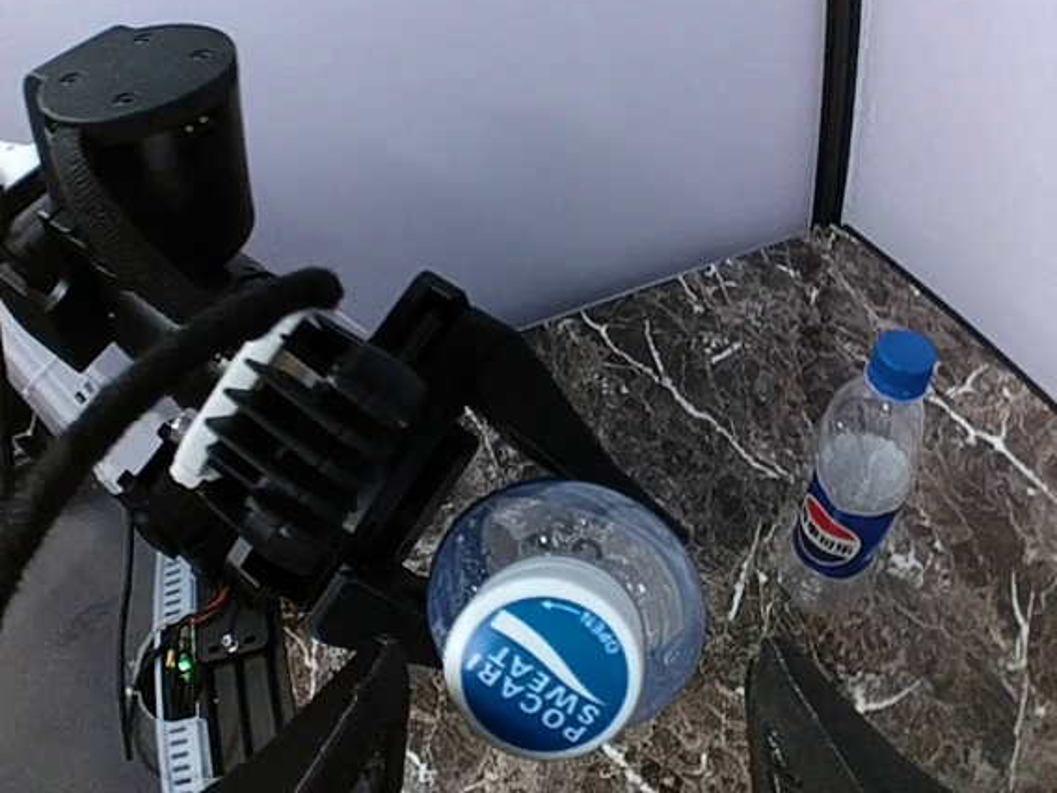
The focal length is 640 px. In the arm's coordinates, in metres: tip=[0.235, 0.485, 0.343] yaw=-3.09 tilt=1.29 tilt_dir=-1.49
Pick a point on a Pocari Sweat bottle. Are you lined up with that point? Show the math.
Pocari Sweat bottle: pixel (568, 620)
Spot straight below the gripper: (580, 671)
Offset right in the image ≈ 0.000 m
Offset up in the image ≈ 0.002 m
Image right, in the arm's axes = (cos(yaw), sin(yaw)) = (cos(-3.09), sin(-3.09)) = (-0.999, -0.052)
Image up, in the arm's axes = (-sin(yaw), cos(yaw)) = (0.052, -0.999)
Move = offset right × image right + offset up × image up = 0.000 × (-0.999, -0.052) + 0.002 × (0.052, -0.999) = (0.000, -0.002) m
Target = tip + move = (0.235, 0.485) + (0.000, -0.002) = (0.235, 0.483) m
Length of the move = √(0.000² + (-0.002)²) = 0.002 m
Lined up (within 0.02 m)? 0.002 < 0.02, so yes
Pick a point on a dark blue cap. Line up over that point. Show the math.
Dark blue cap: pixel (903, 360)
Spot straight below the gripper: (580, 671)
Offset right in the image ≈ 0.136 m
Offset up in the image ≈ 0.155 m
Image right, in the arm's axes = (cos(yaw), sin(yaw)) = (cos(-3.09), sin(-3.09)) = (-0.999, -0.052)
Image up, in the arm's axes = (-sin(yaw), cos(yaw)) = (0.052, -0.999)
Move = offset right × image right + offset up × image up = 0.136 × (-0.999, -0.052) + 0.155 × (0.052, -0.999) = (-0.128, -0.162) m
Target = tip + move = (0.235, 0.485) + (-0.128, -0.162) = (0.107, 0.323) m
Length of the move = √((-0.128)² + (-0.162)²) = 0.206 m
Already lined up (within 0.02 m)? 0.206 ≥ 0.02, so no
